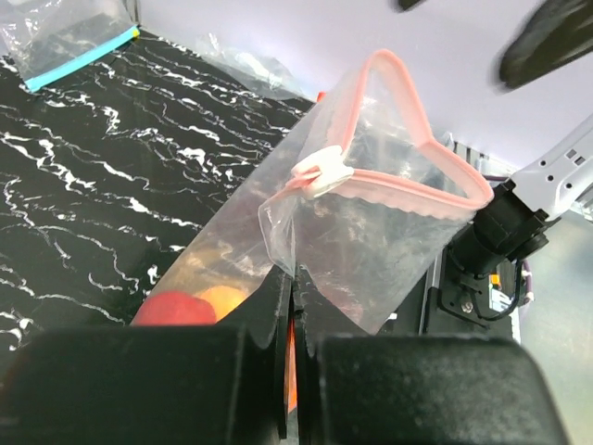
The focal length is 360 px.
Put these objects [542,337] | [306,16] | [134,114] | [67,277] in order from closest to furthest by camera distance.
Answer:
[67,277] < [542,337] < [134,114] < [306,16]

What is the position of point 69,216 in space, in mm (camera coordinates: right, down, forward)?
(-273, -11, 427)

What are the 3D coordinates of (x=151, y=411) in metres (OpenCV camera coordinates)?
(-0.012, 0.015, 0.029)

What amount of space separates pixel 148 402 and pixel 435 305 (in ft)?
1.635

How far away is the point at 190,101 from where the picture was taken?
614 mm

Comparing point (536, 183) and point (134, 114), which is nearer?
point (536, 183)

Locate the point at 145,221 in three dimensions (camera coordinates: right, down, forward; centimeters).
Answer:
(-19.1, -0.6, 44.9)

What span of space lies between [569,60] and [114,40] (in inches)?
29.53

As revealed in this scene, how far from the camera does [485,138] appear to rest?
71.5 cm

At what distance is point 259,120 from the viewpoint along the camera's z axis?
629 millimetres

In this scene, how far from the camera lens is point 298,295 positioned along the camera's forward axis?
0.341 feet

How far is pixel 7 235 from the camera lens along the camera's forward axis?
39.4 centimetres

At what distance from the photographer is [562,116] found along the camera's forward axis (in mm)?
634

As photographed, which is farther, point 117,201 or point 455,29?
point 455,29

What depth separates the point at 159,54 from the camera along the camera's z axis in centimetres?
67.7

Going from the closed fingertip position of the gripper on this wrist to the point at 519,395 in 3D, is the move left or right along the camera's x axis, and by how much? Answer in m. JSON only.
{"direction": "right", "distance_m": 0.021}

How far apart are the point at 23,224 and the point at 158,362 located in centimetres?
48.0

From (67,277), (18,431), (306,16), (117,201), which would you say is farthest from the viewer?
(306,16)

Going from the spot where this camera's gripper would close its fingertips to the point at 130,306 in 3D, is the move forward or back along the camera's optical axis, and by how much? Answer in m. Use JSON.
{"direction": "forward", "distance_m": 0.231}

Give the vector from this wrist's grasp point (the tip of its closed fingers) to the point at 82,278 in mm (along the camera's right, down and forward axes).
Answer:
(-231, 38, 237)

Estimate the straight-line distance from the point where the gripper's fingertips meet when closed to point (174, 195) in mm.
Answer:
378

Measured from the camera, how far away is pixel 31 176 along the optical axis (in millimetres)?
447

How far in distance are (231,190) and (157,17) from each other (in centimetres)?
51.4

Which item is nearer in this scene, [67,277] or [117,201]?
[67,277]

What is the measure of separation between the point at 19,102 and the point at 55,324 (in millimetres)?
361

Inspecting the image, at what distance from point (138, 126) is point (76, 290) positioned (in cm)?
27.7

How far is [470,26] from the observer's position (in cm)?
58.2
